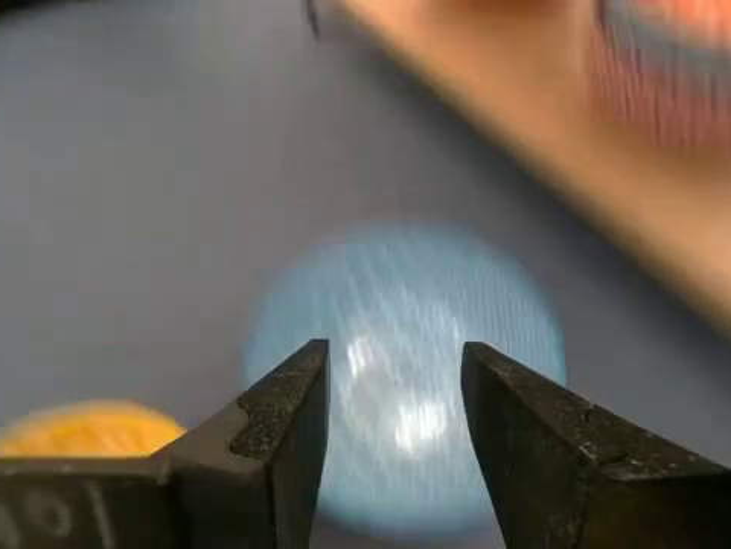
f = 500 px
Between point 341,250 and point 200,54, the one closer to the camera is point 341,250.
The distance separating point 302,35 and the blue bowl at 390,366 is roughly 0.315 meters.
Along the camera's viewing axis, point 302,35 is 0.412 meters out.
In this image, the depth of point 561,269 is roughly 0.272 meters.
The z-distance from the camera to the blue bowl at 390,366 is 0.219 meters.
